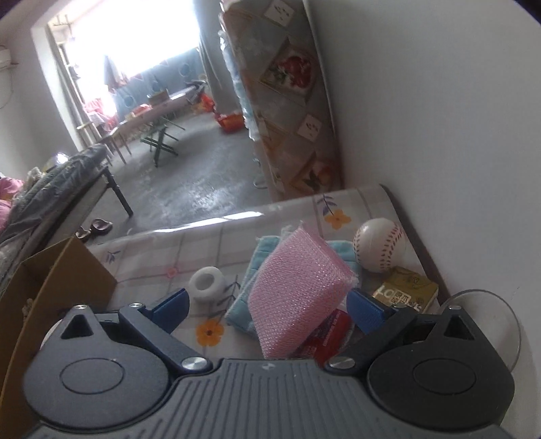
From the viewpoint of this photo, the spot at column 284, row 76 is 0.45 meters away.
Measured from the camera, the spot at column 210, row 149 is 1.81 meters away.
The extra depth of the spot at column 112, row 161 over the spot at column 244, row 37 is 2.11 meters.
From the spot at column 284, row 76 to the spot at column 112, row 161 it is 2.85 meters.
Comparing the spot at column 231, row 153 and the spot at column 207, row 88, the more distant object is the spot at column 207, row 88.
